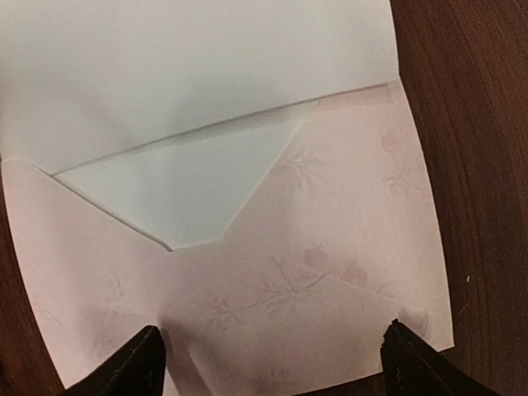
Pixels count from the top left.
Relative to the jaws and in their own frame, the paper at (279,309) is 0 cm right, 1 cm up and 1 cm forward.
